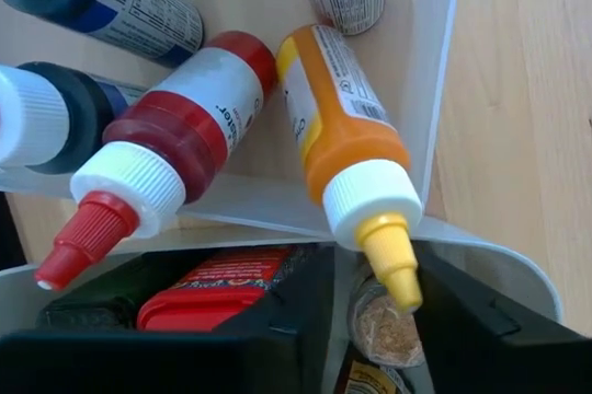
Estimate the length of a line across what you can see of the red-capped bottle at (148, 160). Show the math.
Physical span: about 3.1 cm
Edge pixels: (114, 122), (185, 202)
Span in pixels = sqrt((185 - 114)^2 + (202 - 122)^2) = 107 px
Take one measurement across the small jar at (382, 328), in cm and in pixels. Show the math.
Physical span: about 3.4 cm
Edge pixels: (352, 294), (414, 366)
Span in pixels = sqrt((414 - 352)^2 + (366 - 294)^2) = 95 px
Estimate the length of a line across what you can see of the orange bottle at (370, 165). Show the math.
Physical span: about 3.0 cm
Edge pixels: (307, 182), (408, 155)
Span in pixels = sqrt((408 - 307)^2 + (182 - 155)^2) = 105 px
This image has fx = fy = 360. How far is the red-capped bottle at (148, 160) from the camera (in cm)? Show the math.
Depth = focal length * physical span / span in pixels = 360 * 3.1 / 107 = 10.4 cm
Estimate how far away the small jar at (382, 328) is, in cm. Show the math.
Depth = focal length * physical span / span in pixels = 360 * 3.4 / 95 = 12.9 cm
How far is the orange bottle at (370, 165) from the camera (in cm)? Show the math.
Depth = focal length * physical span / span in pixels = 360 * 3.0 / 105 = 10.3 cm
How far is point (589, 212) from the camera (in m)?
0.172
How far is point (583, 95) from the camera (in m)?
0.165
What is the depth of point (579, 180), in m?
0.171
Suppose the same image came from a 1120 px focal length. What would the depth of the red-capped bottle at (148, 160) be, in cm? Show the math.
Depth = focal length * physical span / span in pixels = 1120 * 3.1 / 107 = 32.4 cm
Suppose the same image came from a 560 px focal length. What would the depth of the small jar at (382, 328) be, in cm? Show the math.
Depth = focal length * physical span / span in pixels = 560 * 3.4 / 95 = 20.0 cm
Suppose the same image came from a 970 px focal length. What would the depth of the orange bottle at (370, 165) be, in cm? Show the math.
Depth = focal length * physical span / span in pixels = 970 * 3.0 / 105 = 27.7 cm
